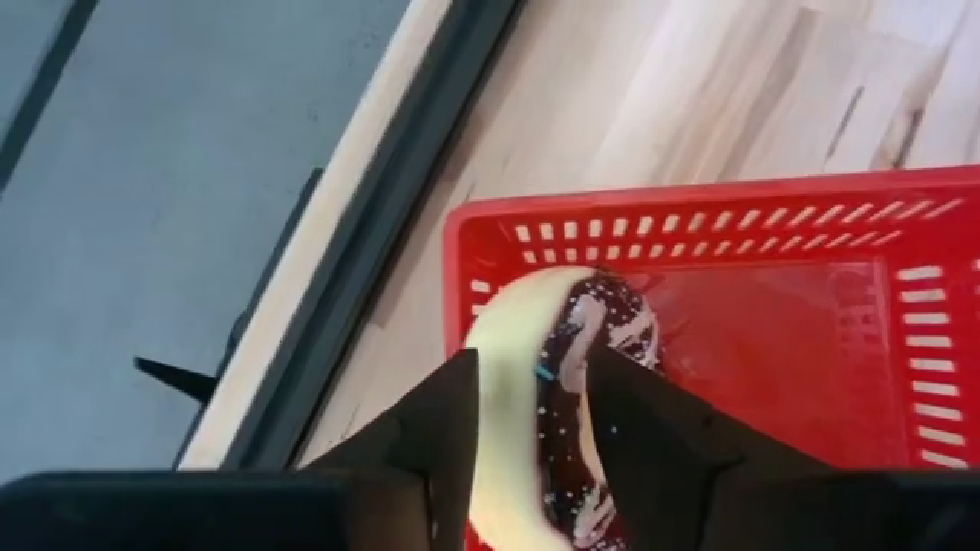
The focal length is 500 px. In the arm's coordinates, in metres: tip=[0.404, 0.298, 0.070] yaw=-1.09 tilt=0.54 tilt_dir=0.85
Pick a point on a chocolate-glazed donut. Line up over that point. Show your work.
Chocolate-glazed donut: pixel (604, 316)
Going straight down, the gripper lands at: (539, 366)
Error right in the picture ~ 0.015 m
Error up in the picture ~ 0.013 m
Picture right, in the arm's axes = (cos(yaw), sin(yaw)) = (cos(-1.09), sin(-1.09)) = (0.462, -0.887)
Picture up, in the arm's axes = (-sin(yaw), cos(yaw)) = (0.887, 0.462)
Move = error right * picture right + error up * picture up = 0.015 * (0.462, -0.887) + 0.013 * (0.887, 0.462) = (0.018, -0.007) m
Goal = tip + move = (0.404, 0.298) + (0.018, -0.007) = (0.422, 0.291) m
Length of the move = sqrt(0.018**2 + (-0.007)**2) = 0.019 m
Already lined up (within 0.02 m)? 0.019 < 0.02, so yes
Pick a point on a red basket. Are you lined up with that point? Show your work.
Red basket: pixel (807, 274)
Going straight down, the gripper lands at: (539, 366)
Error right in the picture ~ 0.085 m
Error up in the picture ~ 0.030 m
Picture right, in the arm's axes = (cos(yaw), sin(yaw)) = (cos(-1.09), sin(-1.09)) = (0.462, -0.887)
Picture up, in the arm's axes = (-sin(yaw), cos(yaw)) = (0.887, 0.462)
Move = error right * picture right + error up * picture up = 0.085 * (0.462, -0.887) + 0.030 * (0.887, 0.462) = (0.066, -0.062) m
Goal = tip + move = (0.404, 0.298) + (0.066, -0.062) = (0.470, 0.236) m
Length of the move = sqrt(0.066**2 + (-0.062)**2) = 0.091 m
Lined up (within 0.02 m)? 0.091 >= 0.02, so no
